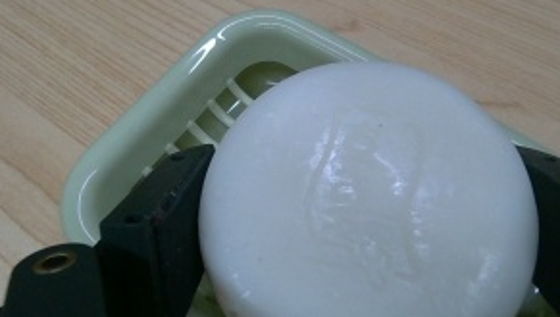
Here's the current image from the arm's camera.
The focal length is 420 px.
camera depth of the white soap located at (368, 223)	0.068 metres
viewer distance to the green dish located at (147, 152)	0.115 metres
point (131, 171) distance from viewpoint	0.112 metres
